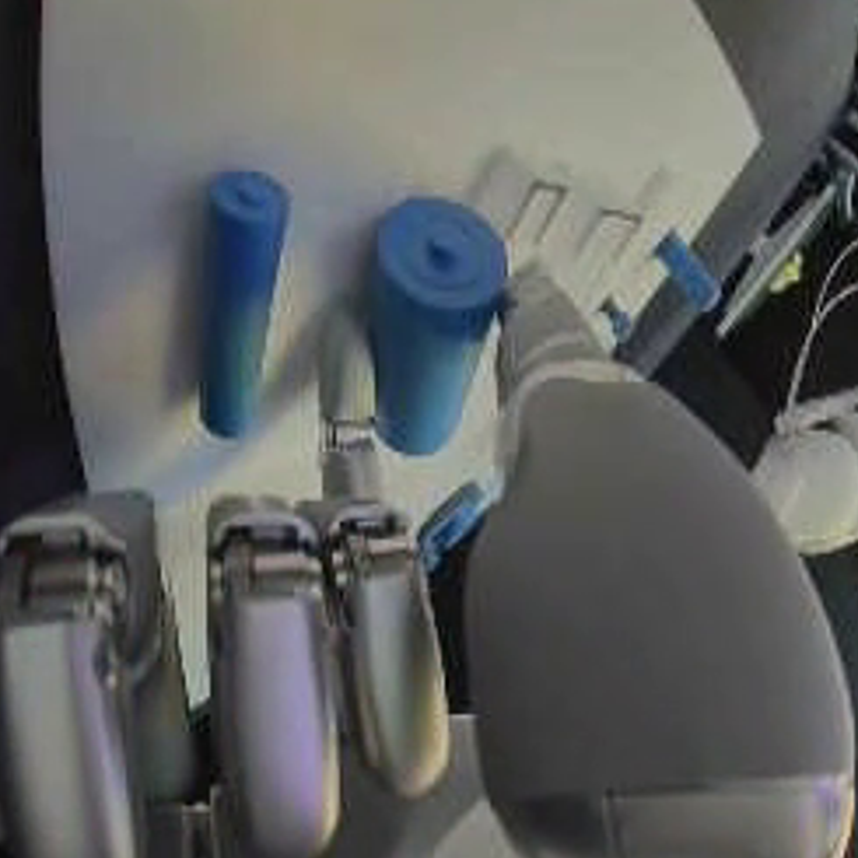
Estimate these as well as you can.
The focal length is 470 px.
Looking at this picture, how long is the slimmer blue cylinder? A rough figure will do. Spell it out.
Two inches.
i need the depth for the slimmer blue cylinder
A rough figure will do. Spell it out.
Three inches.
